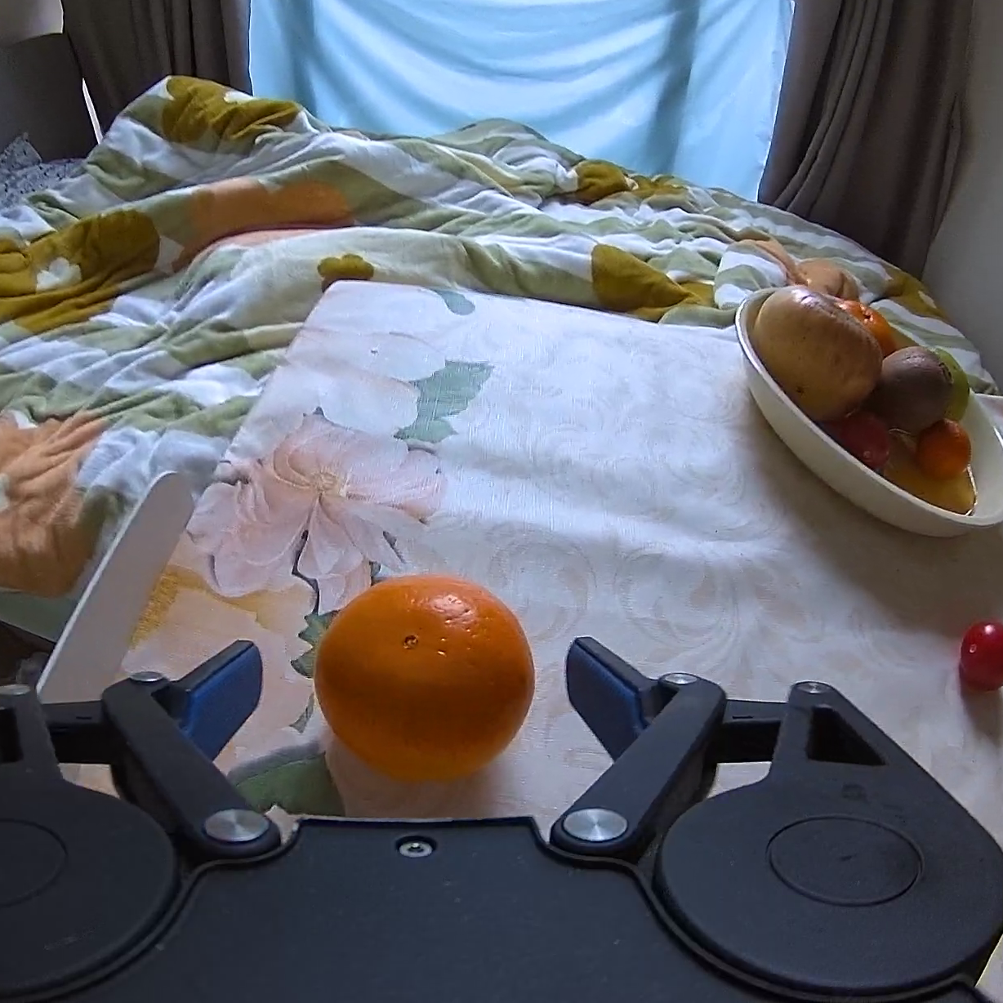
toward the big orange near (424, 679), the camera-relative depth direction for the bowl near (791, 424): closer
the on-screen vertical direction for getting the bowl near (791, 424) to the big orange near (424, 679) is down
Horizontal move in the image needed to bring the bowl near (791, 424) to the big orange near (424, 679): left.
